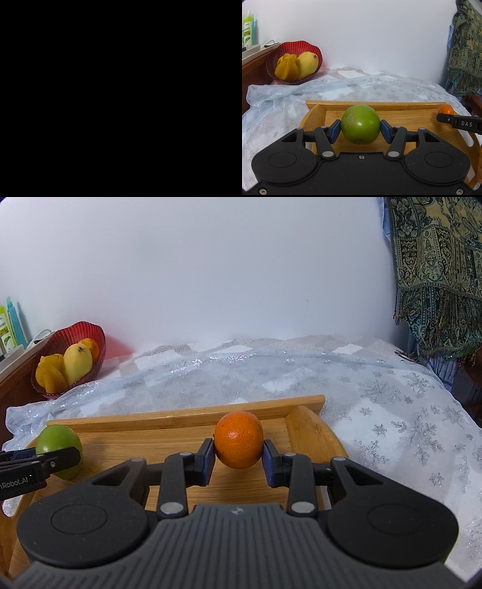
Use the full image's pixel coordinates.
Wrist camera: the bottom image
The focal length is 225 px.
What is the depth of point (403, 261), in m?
0.339
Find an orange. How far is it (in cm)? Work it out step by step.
Position in the image: (238, 440)
Opposite edges: (238, 411), (238, 469)
Span in the image = 469 - 411 = 58 px
True span ≈ 3.5 cm
Depth = focal length × true span / span in the image = 225 × 3.5 / 58 = 13.6 cm
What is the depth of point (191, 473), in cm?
9.5
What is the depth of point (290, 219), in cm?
36.4
